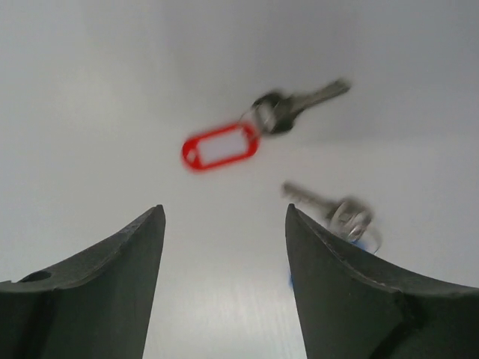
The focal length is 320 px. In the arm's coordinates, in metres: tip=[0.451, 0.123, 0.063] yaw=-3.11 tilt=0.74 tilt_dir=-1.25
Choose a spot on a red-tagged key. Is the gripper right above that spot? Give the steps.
Red-tagged key: pixel (225, 145)
Going straight down, the gripper lands at: (246, 191)
Gap right in the picture ≈ -0.012 m
Gap up in the picture ≈ 0.027 m
Picture right, in the arm's axes = (cos(yaw), sin(yaw)) = (cos(-3.11), sin(-3.11)) = (-1.000, -0.032)
Picture up, in the arm's axes = (-sin(yaw), cos(yaw)) = (0.032, -1.000)
Move = gap right * picture right + gap up * picture up = -0.012 * (-1.000, -0.032) + 0.027 * (0.032, -1.000) = (0.013, -0.027) m
Goal = tip + move = (0.451, 0.123) + (0.013, -0.027) = (0.464, 0.096) m
Distance to move = sqrt(0.013^2 + (-0.027)^2) = 0.030 m
Lined up (within 0.02 m)? 0.030 >= 0.02, so no
